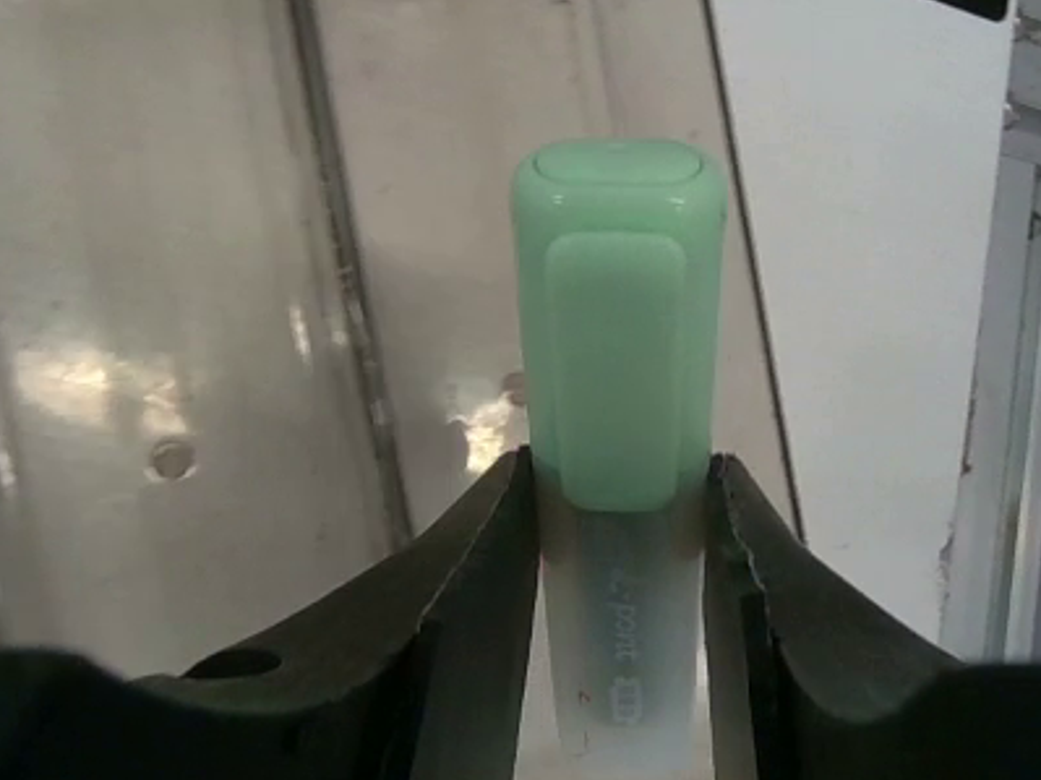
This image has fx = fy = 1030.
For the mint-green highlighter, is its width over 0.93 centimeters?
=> yes
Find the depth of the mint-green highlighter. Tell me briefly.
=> 11.2 centimeters or so.
